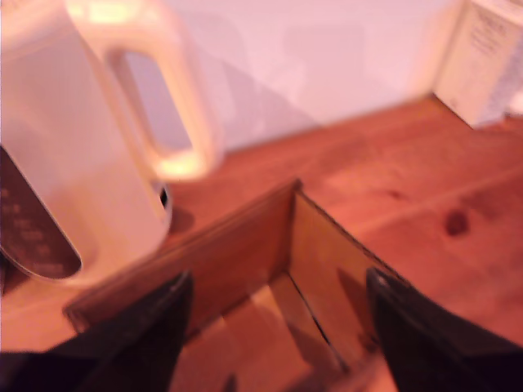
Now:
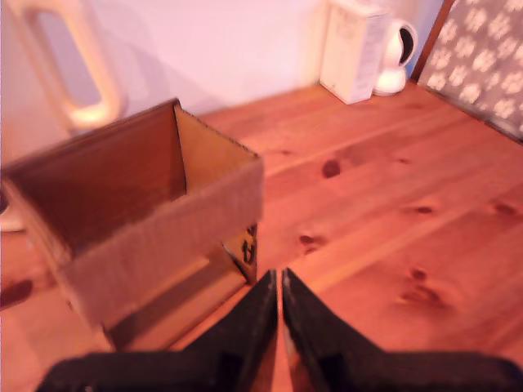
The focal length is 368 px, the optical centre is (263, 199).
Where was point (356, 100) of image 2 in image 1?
[484, 123]
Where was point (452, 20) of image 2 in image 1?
out of view
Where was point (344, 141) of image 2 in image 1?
[470, 182]
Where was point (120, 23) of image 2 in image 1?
[213, 37]
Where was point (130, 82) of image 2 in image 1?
[216, 103]
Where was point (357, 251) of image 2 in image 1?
hidden
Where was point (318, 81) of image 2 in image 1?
[432, 92]
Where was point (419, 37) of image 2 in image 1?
out of view
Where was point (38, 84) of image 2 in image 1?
[121, 136]
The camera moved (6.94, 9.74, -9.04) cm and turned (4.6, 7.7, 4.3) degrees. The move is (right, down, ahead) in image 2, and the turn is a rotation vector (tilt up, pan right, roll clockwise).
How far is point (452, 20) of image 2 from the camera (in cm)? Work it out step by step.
In image 1: out of view, so can't triangulate
Estimated depth ≈ 66.2 cm
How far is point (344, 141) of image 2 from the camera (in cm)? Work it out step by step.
In image 1: (470, 182)
Lens distortion: small
Corrected for the turn = (470, 182) rotated by (-4.6, -7.7, -4.3) degrees = (408, 199)
Disparity in x = 408 - 344 = 64 px
Pixels from centre = 408 - 263 = 145 px
Depth = (focal length · move right - pixels from centre · move ahead) / disparity = (368 · 6.94 - 145 · (-9.04)) / 64 = (2553.92 - (-1310.8)) / 64 = 3864.72 / 64 = 60.4 cm
